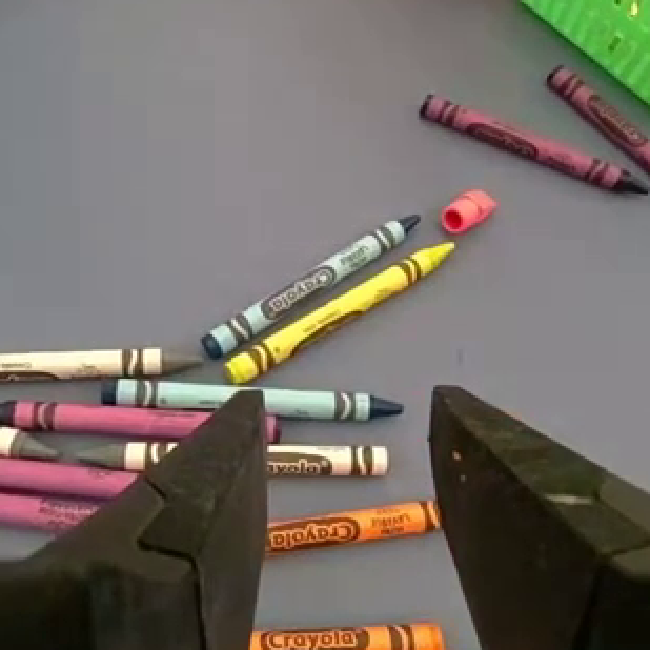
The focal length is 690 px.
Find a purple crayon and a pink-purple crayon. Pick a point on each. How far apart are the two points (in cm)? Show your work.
Purple crayon: pixel (537, 148), depth ≈ 25.9 cm
Pink-purple crayon: pixel (598, 112), depth ≈ 27.0 cm
Offset in the image plane ≈ 3.3 cm
Depth offset = 27.0 - 25.9 = 1.1 cm
Distance = sqrt(offset in the image plane^2 + depth offset^2) = sqrt(3.3^2 + 1.1^2) = 3.5 cm
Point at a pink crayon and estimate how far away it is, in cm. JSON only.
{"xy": [36, 417], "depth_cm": 20.0}
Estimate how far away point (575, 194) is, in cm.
25.9
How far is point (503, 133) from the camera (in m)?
0.261
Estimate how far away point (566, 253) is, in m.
0.247
